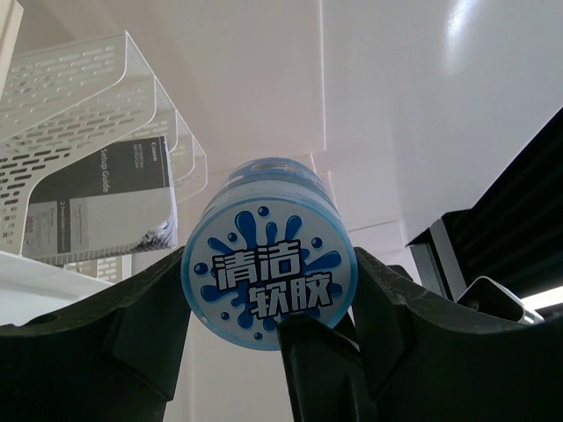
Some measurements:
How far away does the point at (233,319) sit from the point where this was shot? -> Looks like 5.0 inches.
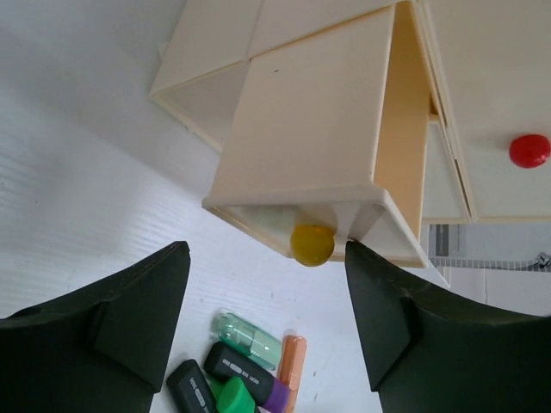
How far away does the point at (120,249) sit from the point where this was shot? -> Looks like 7.7 inches.
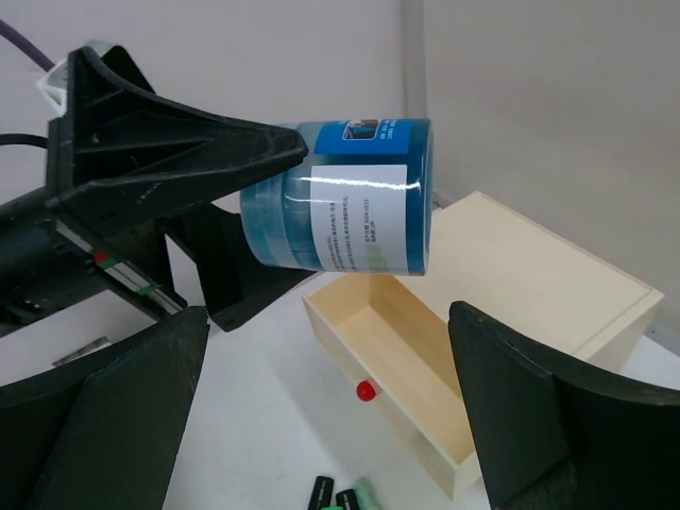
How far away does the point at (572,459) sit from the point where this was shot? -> Looks like 2.7 inches.
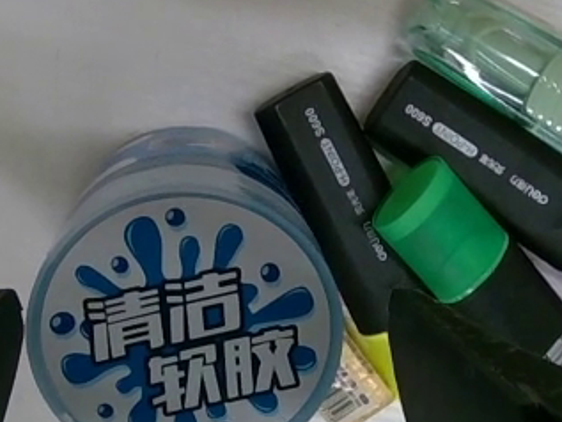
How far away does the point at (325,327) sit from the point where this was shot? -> Looks like 5.5 inches.
